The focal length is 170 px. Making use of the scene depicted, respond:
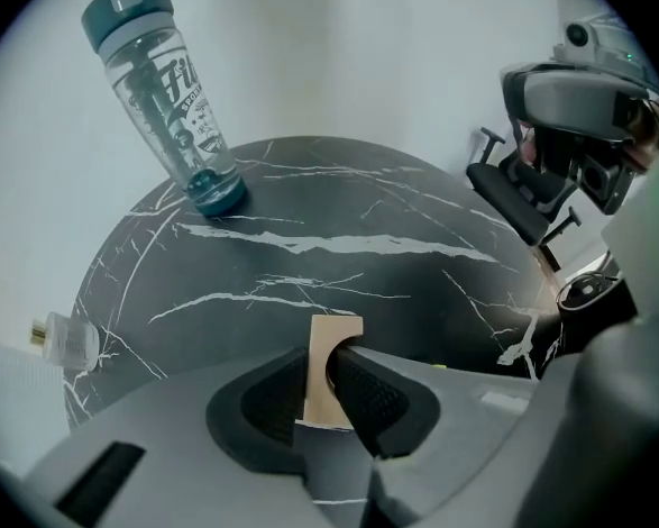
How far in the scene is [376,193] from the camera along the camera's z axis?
0.598 ft

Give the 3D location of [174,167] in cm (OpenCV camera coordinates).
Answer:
(-14.8, -9.3, 11.3)

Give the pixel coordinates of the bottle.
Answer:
(170, 102)

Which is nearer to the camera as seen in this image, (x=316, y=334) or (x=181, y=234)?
(x=316, y=334)

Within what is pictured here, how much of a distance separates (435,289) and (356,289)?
0.224 feet

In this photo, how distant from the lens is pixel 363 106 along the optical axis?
0.903ft

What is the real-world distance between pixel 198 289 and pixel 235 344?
2.65 inches

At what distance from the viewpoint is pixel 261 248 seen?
153 mm

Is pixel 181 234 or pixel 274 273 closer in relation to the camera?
pixel 274 273

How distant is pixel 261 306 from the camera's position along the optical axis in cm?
13.0

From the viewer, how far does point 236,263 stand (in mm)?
147

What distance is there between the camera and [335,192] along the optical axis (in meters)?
0.18

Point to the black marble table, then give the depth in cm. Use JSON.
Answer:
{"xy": [333, 264], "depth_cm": 14.4}

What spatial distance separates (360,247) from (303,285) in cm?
6.1

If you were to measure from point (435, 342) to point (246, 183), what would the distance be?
27.0 cm

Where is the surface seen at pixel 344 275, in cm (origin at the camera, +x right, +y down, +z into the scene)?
(1.2, 1.0, 14.0)

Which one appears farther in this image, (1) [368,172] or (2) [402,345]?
(1) [368,172]

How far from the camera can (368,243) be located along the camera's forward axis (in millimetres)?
153

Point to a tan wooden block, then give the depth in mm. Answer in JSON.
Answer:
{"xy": [331, 348], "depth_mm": 101}

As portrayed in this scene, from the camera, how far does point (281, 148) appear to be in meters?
0.24
